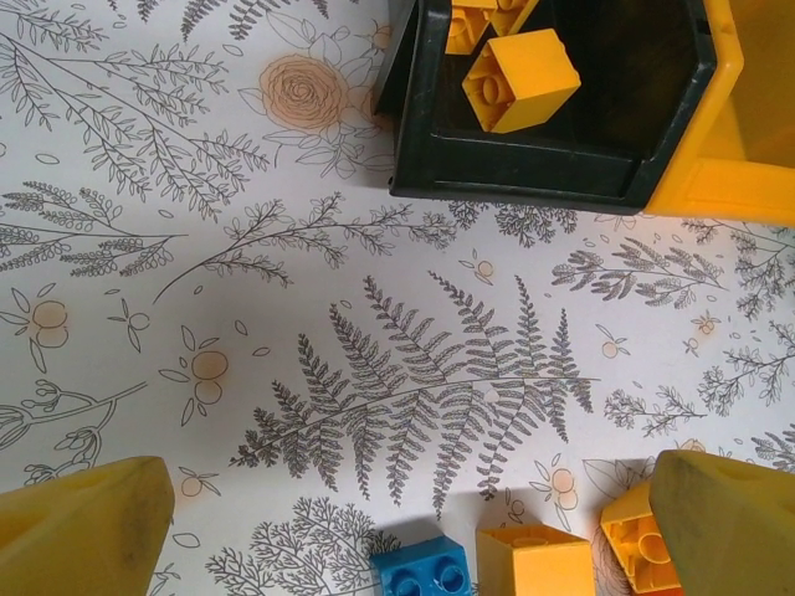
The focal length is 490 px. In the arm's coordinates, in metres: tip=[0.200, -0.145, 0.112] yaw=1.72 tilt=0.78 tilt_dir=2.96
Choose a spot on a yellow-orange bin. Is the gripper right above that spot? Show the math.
Yellow-orange bin: pixel (729, 170)
Spot straight below the gripper: (329, 457)
Gap right in the image ≈ 0.172 m
Gap up in the image ≈ 0.122 m
Image right, in the arm's axes = (cos(yaw), sin(yaw)) = (cos(1.72), sin(1.72)) = (-0.149, 0.989)
Image up, in the arm's axes = (-sin(yaw), cos(yaw)) = (-0.989, -0.149)
Move = gap right × image right + gap up × image up = 0.172 × (-0.149, 0.989) + 0.122 × (-0.989, -0.149) = (-0.146, 0.152) m
Goal = tip + move = (0.200, -0.145) + (-0.146, 0.152) = (0.054, 0.007) m
Length of the move = √((-0.146)² + 0.152²) = 0.211 m
Lined up (within 0.02 m)? 0.211 ≥ 0.02, so no
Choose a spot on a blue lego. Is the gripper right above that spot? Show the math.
Blue lego: pixel (429, 568)
Spot straight below the gripper: (329, 457)
Gap right in the image ≈ 0.033 m
Gap up in the image ≈ -0.037 m
Image right, in the arm's axes = (cos(yaw), sin(yaw)) = (cos(1.72), sin(1.72)) = (-0.149, 0.989)
Image up, in the arm's axes = (-sin(yaw), cos(yaw)) = (-0.989, -0.149)
Move = gap right × image right + gap up × image up = 0.033 × (-0.149, 0.989) + (-0.037) × (-0.989, -0.149) = (0.032, 0.038) m
Goal = tip + move = (0.200, -0.145) + (0.032, 0.038) = (0.232, -0.107) m
Length of the move = √(0.032² + 0.038²) = 0.050 m
Lined up (within 0.02 m)? 0.050 ≥ 0.02, so no
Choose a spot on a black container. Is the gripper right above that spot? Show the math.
Black container: pixel (641, 55)
Spot straight below the gripper: (329, 457)
Gap right in the image ≈ 0.121 m
Gap up in the image ≈ 0.164 m
Image right, in the arm's axes = (cos(yaw), sin(yaw)) = (cos(1.72), sin(1.72)) = (-0.149, 0.989)
Image up, in the arm's axes = (-sin(yaw), cos(yaw)) = (-0.989, -0.149)
Move = gap right × image right + gap up × image up = 0.121 × (-0.149, 0.989) + 0.164 × (-0.989, -0.149) = (-0.180, 0.095) m
Goal = tip + move = (0.200, -0.145) + (-0.180, 0.095) = (0.020, -0.050) m
Length of the move = √((-0.180)² + 0.095²) = 0.204 m
Lined up (within 0.02 m)? 0.204 ≥ 0.02, so no
